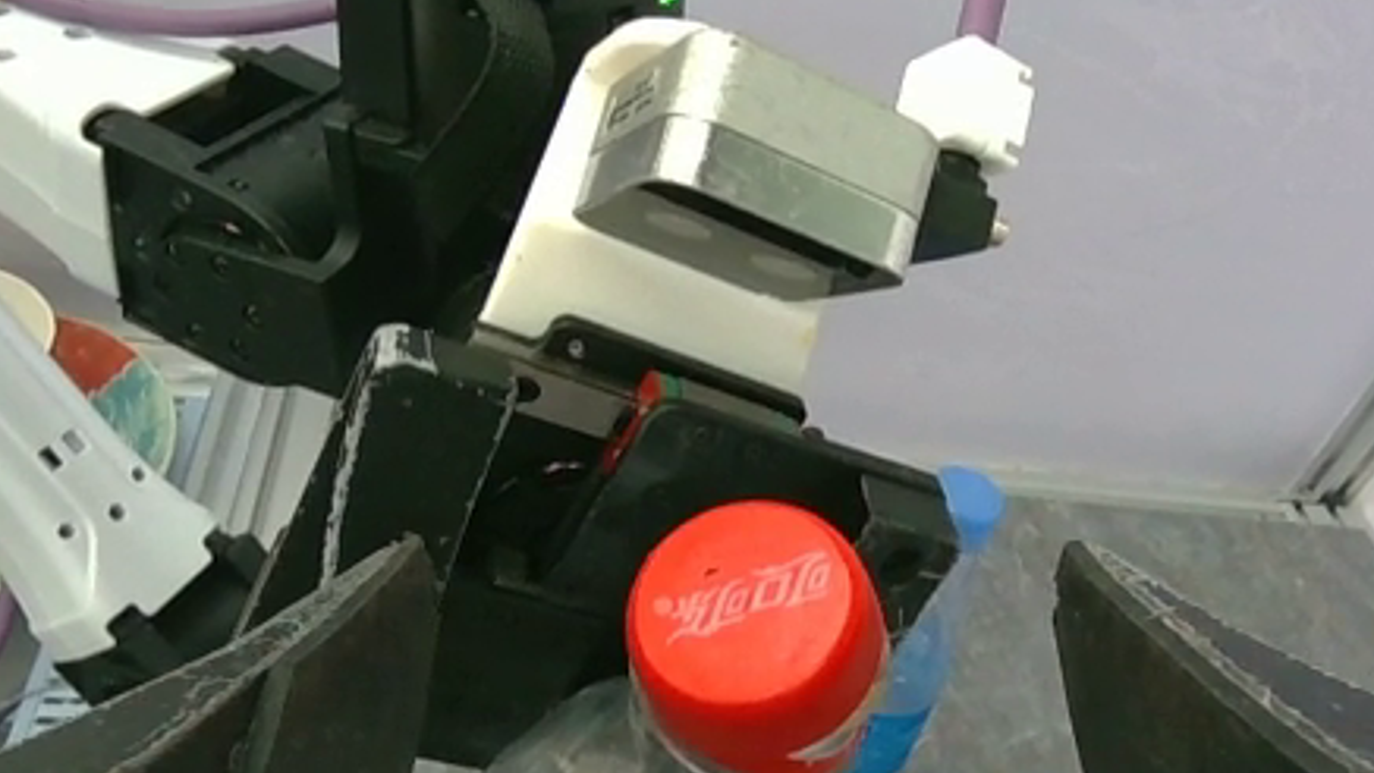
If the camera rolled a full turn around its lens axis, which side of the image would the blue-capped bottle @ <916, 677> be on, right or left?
Right.

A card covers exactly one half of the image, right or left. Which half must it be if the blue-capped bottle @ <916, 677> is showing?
Left.

